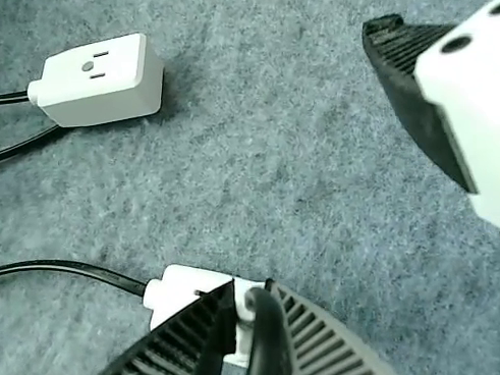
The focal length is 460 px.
### Determine the length of the white plug at pixel [105, 82].
Best guess, 2.3 inches.

### Do you know how wide the white plug at pixel [105, 82] is?
Somewhere near 1.3 inches.

### How far is the white plug at pixel [105, 82] from me, looking through this camera?
I'd estimate 7.2 inches.

